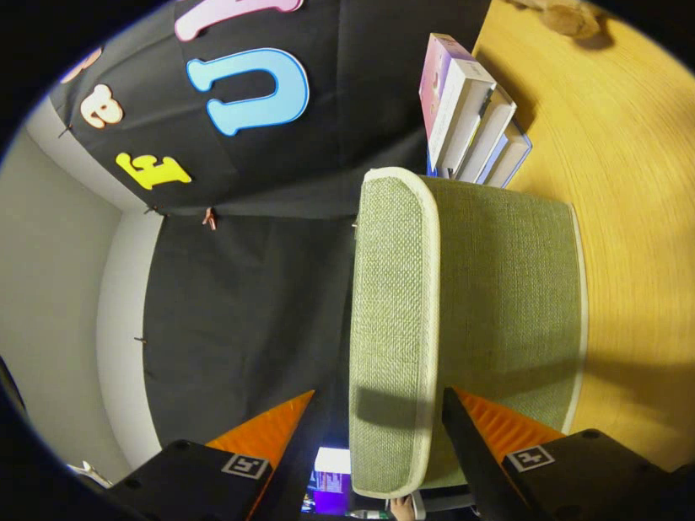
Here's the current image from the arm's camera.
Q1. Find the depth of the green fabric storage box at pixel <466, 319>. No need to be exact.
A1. Looks like 16 centimeters.

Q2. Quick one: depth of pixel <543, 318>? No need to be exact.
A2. Its depth is about 15 centimeters.

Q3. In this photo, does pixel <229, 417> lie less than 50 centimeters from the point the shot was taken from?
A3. No

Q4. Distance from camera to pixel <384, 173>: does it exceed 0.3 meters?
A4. No

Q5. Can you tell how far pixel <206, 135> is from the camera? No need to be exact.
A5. Maybe 70 centimeters.

